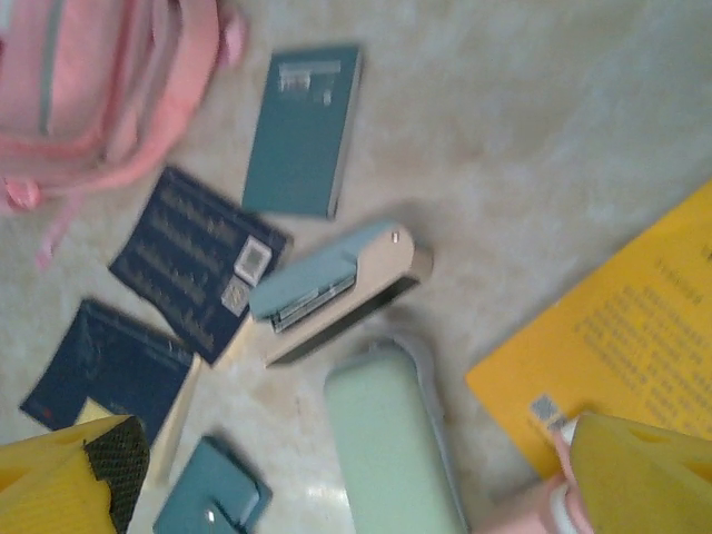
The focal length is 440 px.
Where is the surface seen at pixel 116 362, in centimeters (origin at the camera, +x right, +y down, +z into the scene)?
(-24.5, 9.6, 43.7)

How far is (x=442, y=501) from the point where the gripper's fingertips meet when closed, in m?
0.209

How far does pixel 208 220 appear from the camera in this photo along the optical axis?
418mm

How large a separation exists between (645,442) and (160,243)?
0.445 metres

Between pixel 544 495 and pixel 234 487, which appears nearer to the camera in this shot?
pixel 544 495

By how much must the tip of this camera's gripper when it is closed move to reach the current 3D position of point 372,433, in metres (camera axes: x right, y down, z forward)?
(0.008, 0.073, 0.190)

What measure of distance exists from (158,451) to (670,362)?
0.409 m

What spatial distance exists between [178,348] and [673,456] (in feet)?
1.357

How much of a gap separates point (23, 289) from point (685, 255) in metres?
0.685

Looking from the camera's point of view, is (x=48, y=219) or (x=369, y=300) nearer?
(x=369, y=300)

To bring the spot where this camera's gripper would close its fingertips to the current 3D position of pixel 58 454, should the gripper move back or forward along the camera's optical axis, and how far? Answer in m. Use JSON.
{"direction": "back", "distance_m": 0.020}

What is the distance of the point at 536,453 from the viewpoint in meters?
0.270

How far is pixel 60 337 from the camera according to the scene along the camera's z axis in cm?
50.5

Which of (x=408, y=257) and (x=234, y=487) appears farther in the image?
(x=234, y=487)

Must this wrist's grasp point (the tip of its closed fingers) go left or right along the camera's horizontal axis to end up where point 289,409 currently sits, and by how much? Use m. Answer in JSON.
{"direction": "left", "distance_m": 0.058}

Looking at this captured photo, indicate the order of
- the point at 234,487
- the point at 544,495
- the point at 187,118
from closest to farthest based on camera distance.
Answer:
the point at 544,495 → the point at 234,487 → the point at 187,118

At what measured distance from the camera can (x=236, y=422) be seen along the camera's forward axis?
38.5 centimetres

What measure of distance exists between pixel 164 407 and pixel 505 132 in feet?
1.238

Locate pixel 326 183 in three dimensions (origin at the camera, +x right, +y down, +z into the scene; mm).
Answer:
(-26, -70, 363)

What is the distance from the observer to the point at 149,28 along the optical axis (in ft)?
1.429

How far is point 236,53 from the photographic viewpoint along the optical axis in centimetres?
43.9

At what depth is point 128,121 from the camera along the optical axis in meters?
0.427

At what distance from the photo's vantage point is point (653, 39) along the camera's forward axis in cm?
28.2

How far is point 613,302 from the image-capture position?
0.856 ft

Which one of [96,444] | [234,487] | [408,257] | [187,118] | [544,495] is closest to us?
[96,444]

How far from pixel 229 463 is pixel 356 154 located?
0.928 ft

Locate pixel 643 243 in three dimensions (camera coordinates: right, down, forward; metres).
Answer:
(0.171, -0.014, 0.258)
